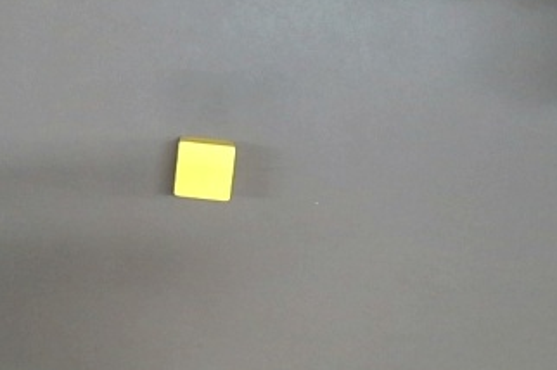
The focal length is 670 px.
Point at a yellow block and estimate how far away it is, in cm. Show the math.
Pixel: (204, 161)
Endpoints: (202, 197), (208, 141)
Apparent size = √((208 − 202)² + (197 − 141)²) = 56 px
Physical size ≈ 5.0 cm
Distance from the camera = focal length × physical size ÷ apparent size = 670 × 5.0 ÷ 56 = 59.8 cm
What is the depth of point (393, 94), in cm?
62.5
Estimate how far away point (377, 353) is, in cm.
66.3
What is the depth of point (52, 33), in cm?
62.0
